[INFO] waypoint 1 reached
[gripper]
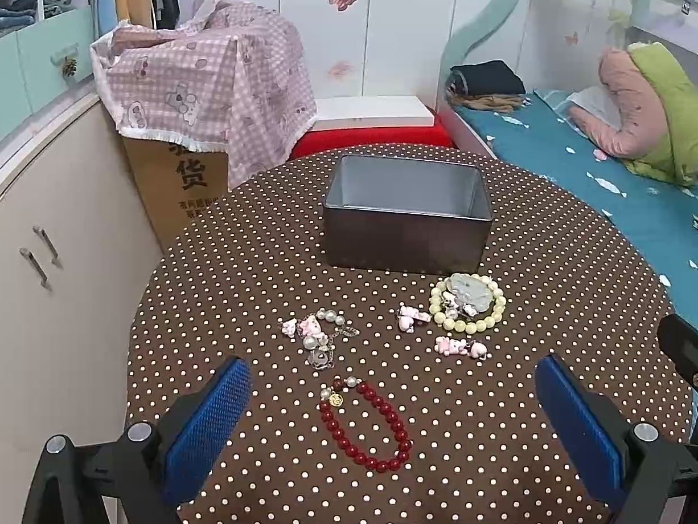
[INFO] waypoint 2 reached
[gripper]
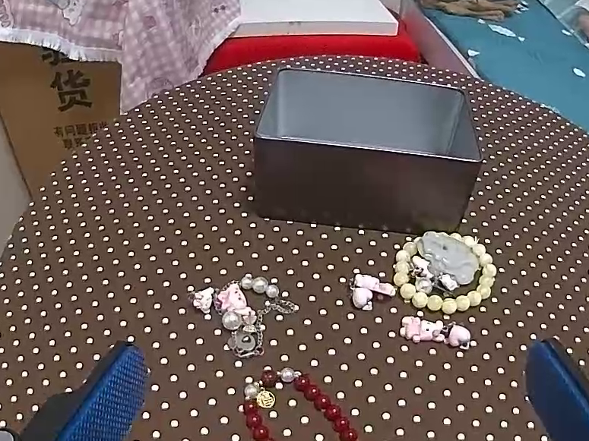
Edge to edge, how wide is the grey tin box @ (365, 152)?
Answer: Roughly 14.6 centimeters.
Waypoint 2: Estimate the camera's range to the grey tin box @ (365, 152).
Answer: Somewhere near 28.9 centimeters.
